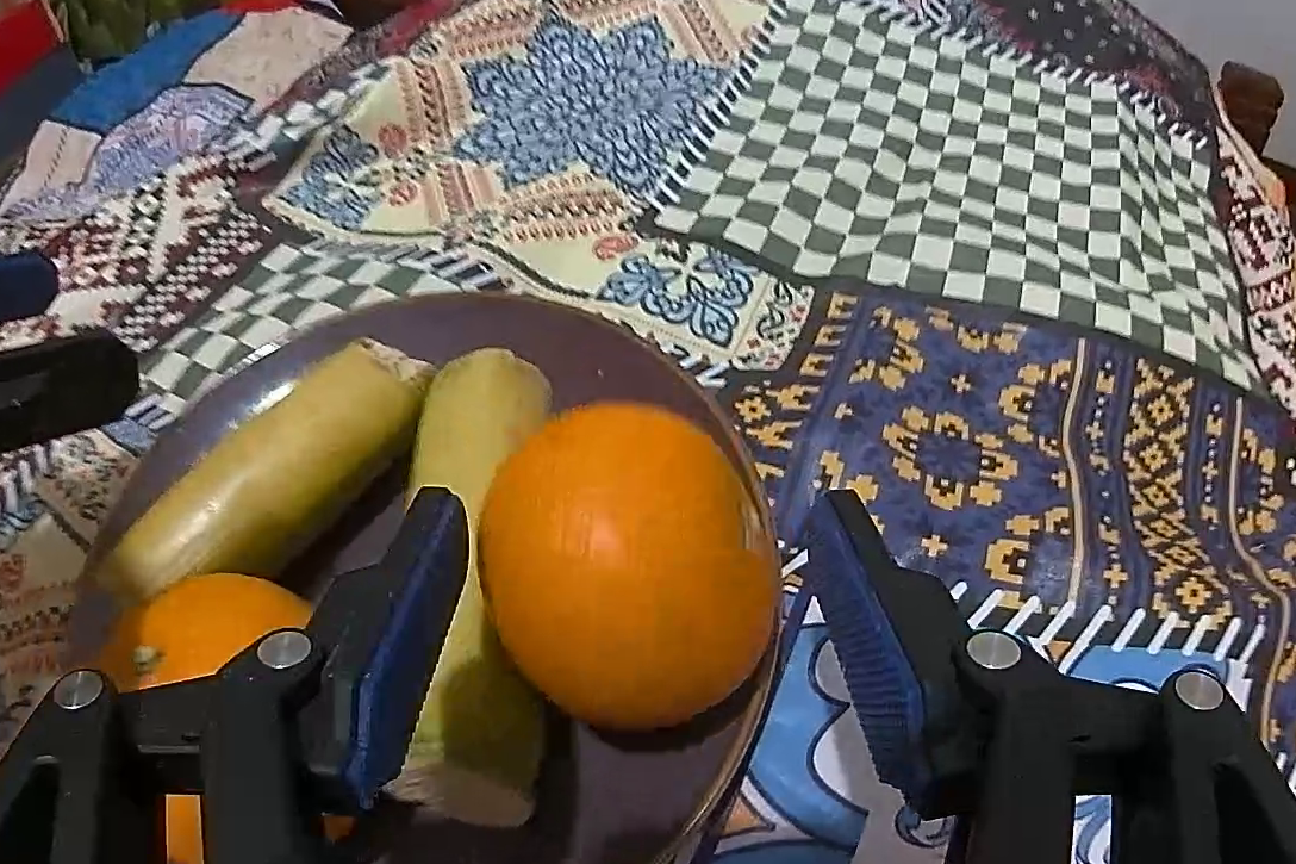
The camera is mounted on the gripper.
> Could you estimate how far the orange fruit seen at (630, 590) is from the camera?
0.115 m
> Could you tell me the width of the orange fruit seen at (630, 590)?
0.052 m
